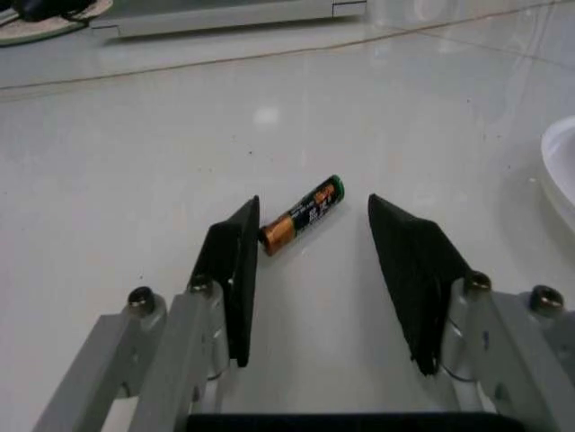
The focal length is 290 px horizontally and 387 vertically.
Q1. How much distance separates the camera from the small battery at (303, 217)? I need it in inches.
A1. around 5.5 in

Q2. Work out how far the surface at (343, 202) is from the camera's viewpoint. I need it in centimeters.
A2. around 15.7 cm

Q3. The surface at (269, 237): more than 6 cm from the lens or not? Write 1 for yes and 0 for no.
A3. 1

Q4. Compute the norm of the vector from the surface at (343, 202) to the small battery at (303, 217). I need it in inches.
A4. around 1.1 in

